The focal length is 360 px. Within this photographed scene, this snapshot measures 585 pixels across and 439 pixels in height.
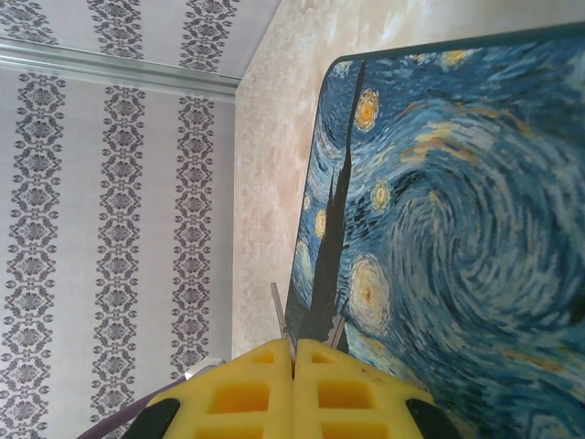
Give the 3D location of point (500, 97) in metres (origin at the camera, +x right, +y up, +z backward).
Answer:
(0.041, 0.025, -0.071)

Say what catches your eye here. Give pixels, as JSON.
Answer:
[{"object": "key", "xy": [281, 315]}]

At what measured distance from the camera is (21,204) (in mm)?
613

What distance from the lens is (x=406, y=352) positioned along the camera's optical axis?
0.091 m

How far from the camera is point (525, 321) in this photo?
2.56 inches

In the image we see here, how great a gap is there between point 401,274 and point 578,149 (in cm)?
4.7

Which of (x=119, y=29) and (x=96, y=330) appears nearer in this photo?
(x=119, y=29)

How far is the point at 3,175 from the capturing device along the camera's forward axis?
0.606 m

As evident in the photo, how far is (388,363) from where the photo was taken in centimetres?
9.7

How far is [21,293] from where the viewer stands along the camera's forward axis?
0.605 m

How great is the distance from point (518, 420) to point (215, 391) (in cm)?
5.6

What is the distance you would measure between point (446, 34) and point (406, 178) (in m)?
0.133

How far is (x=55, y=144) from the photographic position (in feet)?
2.089

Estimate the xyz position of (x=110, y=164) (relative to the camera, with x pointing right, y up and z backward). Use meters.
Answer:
(-0.341, 0.111, -0.667)

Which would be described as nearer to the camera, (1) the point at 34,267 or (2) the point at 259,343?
(2) the point at 259,343

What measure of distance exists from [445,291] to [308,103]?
0.982 feet

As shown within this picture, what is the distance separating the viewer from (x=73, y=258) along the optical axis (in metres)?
0.636

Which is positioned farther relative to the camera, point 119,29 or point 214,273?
point 214,273
